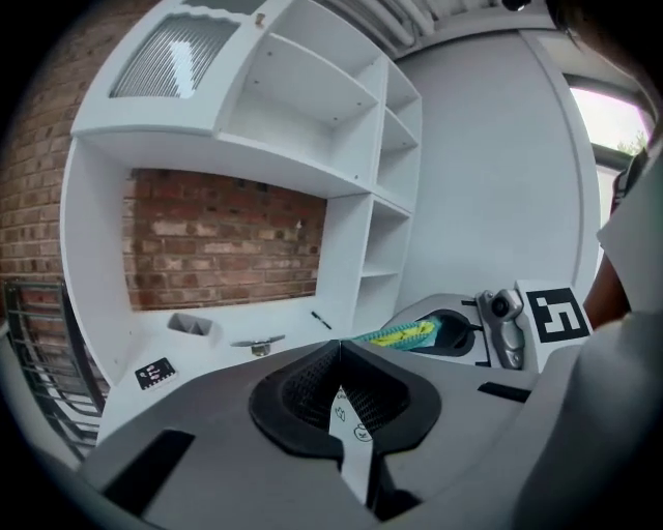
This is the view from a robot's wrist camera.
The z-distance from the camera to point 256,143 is 22.8 centimetres.
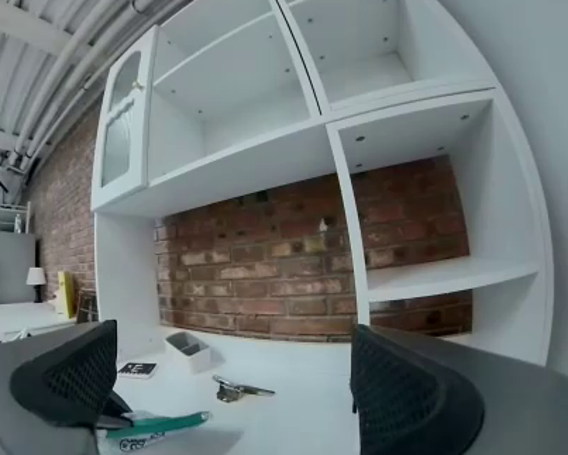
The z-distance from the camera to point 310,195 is 63.7 centimetres.
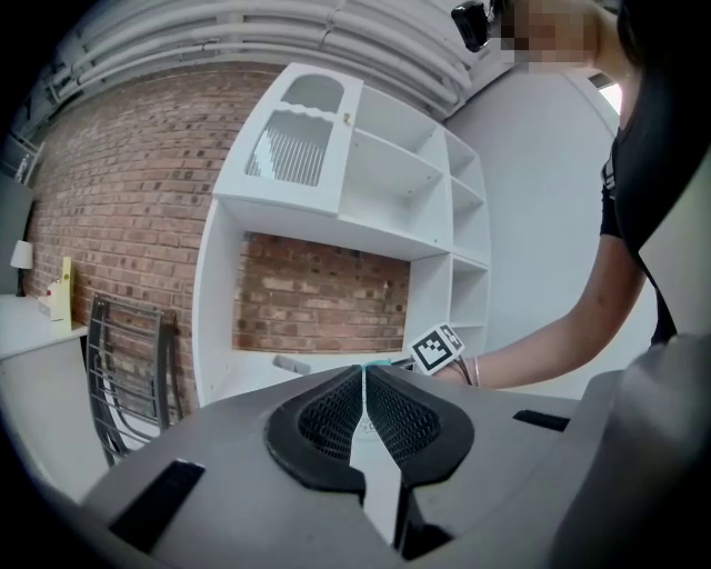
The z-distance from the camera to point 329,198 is 37.5 centimetres.
